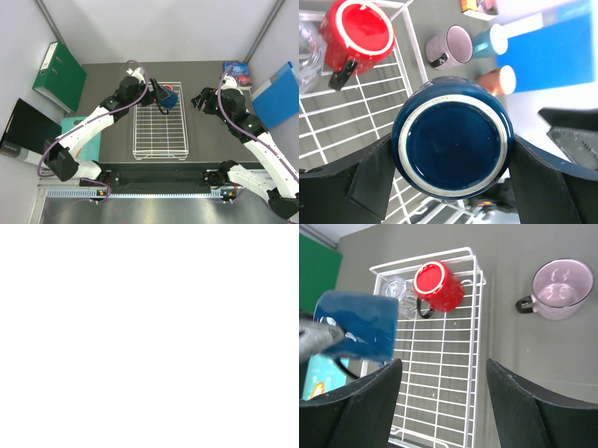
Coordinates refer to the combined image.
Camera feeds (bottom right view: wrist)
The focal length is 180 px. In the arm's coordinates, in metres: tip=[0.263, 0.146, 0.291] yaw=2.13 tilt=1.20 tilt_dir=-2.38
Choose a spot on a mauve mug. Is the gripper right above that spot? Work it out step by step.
Mauve mug: at (560, 289)
Where the gripper would land: (503, 380)
Gap right in the image ≈ 0.131 m
Gap up in the image ≈ 0.179 m
Image right, in the arm's axes = (cos(yaw), sin(yaw)) = (cos(2.13), sin(2.13)) = (-0.531, 0.848)
Image up, in the arm's axes = (-sin(yaw), cos(yaw)) = (-0.848, -0.531)
Move = gap right * image right + gap up * image up = 0.131 * (-0.531, 0.848) + 0.179 * (-0.848, -0.531) = (-0.221, 0.016) m
New position = tip + move = (0.263, 0.146) + (-0.221, 0.016) = (0.042, 0.162) m
Length of the move = sqrt((-0.221)^2 + 0.016^2) = 0.222 m
Lined up (within 0.02 m)? 0.222 >= 0.02, so no
